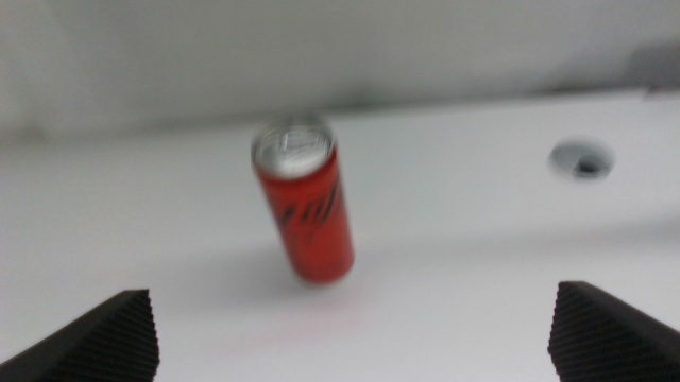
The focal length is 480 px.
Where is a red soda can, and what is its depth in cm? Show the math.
Position in the image: (293, 148)
Endpoints: (271, 208), (342, 192)
Size in pixels = √((342 − 271)² + (208 − 192)²) = 73 px
Actual size ≈ 4.9 cm
Depth = focal length × actual size ÷ size in pixels = 480 × 4.9 ÷ 73 = 32.2 cm
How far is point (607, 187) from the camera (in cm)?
44.1
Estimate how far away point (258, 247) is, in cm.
43.6
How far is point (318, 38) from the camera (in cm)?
50.2
